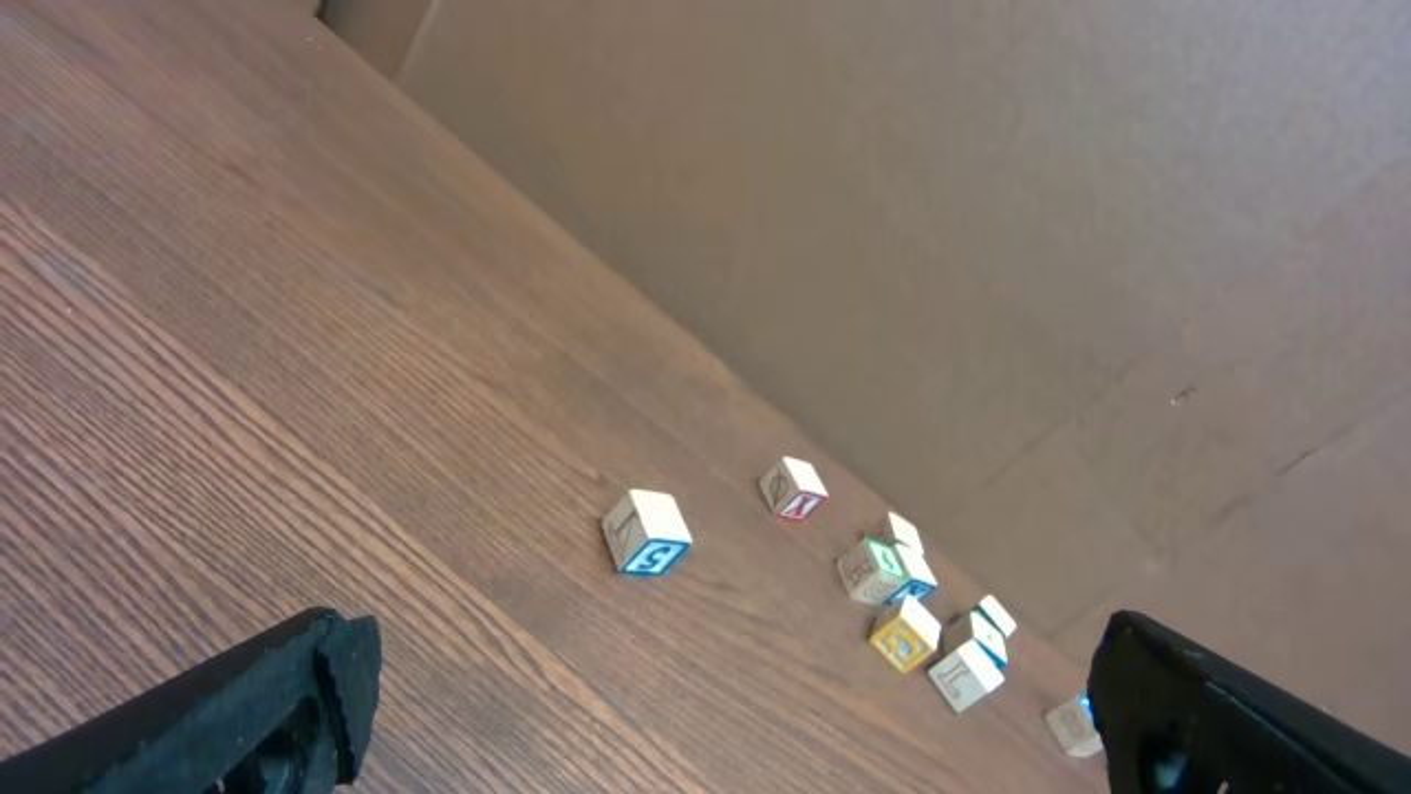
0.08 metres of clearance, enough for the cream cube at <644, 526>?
yes

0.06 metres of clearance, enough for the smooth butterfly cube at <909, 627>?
yes

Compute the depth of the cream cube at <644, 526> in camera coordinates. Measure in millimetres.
347

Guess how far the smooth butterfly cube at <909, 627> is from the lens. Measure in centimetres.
44.5

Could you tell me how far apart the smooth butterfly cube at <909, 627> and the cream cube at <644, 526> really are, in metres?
0.201

